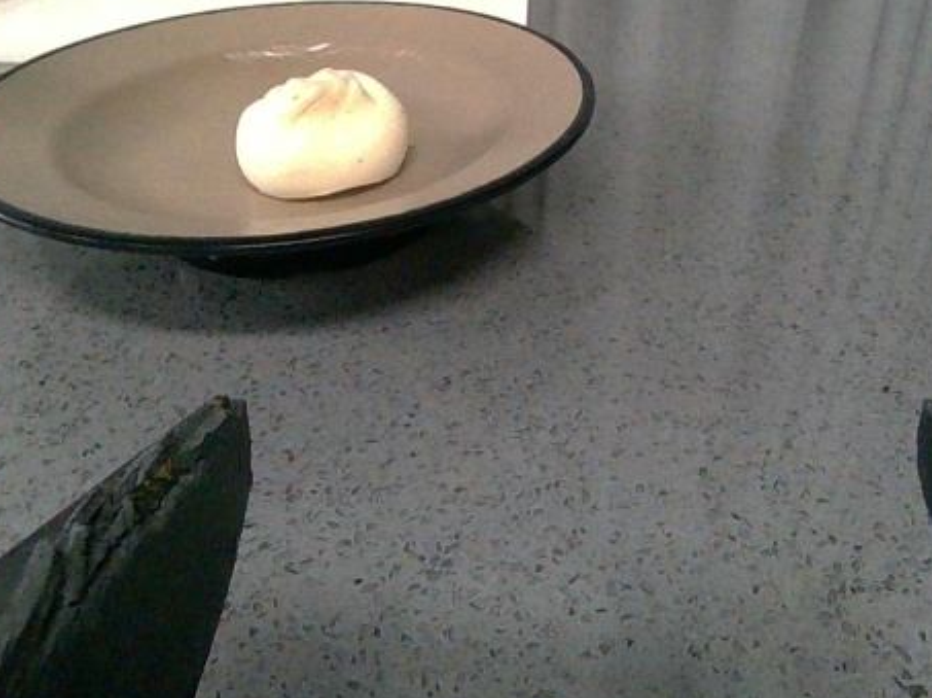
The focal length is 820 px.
What's the grasp width for the cream-white bun? (in cm)
Answer:
4.0 cm wide.
How long is the cream-white bun in actual size? (in cm)
Answer:
close to 6.0 cm
How far does the camera sit from the cream-white bun? (in cm)
Answer:
Approximately 27.2 cm.
dist the cream-white bun near column 324, row 134 to the plate near column 99, row 145? (in cm)
Answer:
I get 10.4 cm.
